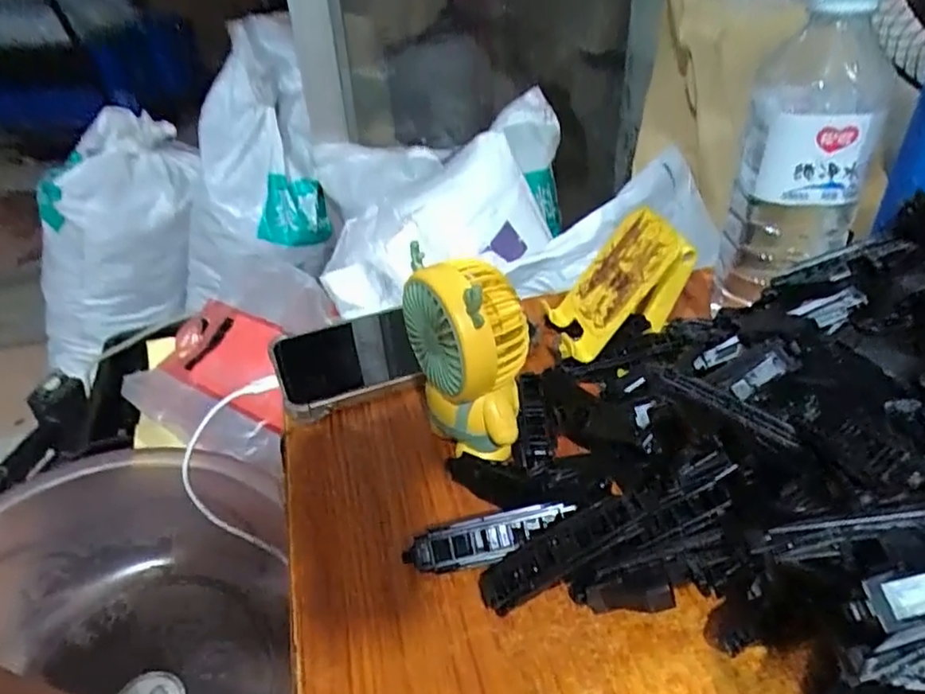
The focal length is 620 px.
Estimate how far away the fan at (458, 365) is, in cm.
31.4
